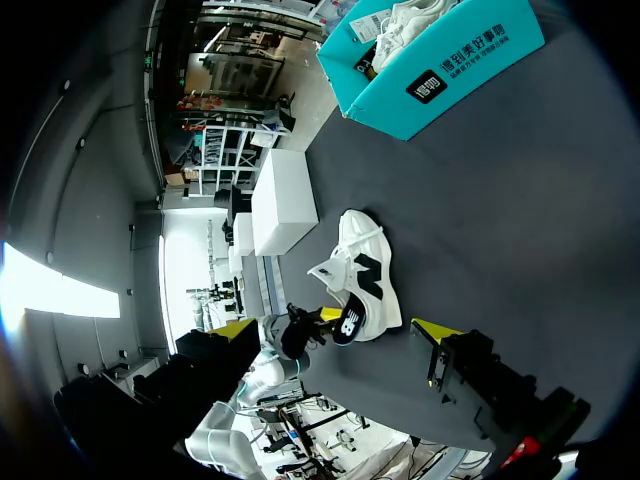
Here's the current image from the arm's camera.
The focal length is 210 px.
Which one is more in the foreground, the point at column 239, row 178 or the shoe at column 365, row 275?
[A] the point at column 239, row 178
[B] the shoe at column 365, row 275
[B]

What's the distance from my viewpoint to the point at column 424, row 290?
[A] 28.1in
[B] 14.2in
[B]

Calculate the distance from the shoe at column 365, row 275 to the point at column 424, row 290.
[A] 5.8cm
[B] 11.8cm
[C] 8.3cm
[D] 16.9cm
[B]

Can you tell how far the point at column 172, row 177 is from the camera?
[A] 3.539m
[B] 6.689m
[A]

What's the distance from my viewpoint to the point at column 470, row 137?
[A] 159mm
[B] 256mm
[B]

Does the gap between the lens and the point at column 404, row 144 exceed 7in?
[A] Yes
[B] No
[A]

